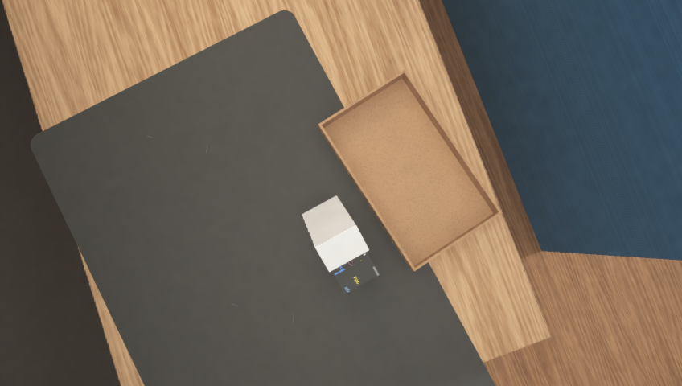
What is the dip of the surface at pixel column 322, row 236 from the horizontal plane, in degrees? 62
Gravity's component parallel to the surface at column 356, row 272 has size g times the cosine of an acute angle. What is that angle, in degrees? 90
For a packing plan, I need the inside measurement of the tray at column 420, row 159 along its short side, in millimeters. 127
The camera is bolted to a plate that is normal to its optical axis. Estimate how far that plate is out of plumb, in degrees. 85
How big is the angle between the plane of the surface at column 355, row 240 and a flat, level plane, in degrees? 28
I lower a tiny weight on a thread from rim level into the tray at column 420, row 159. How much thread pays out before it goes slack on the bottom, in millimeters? 23
